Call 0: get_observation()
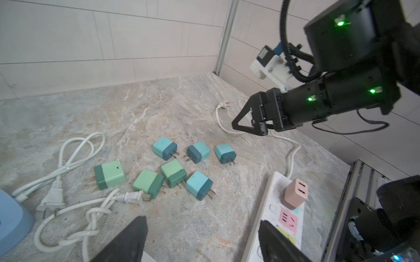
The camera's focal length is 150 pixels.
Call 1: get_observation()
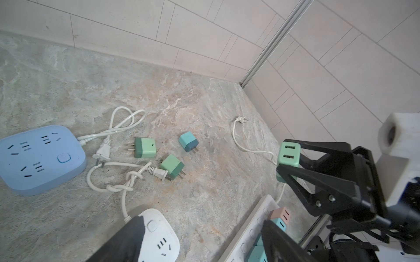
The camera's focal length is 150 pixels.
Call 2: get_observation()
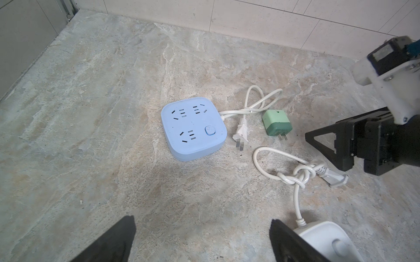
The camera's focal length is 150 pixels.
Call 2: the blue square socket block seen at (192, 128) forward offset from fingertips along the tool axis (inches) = 6.2
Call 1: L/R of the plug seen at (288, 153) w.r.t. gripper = right
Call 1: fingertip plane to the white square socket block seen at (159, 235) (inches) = 4.0
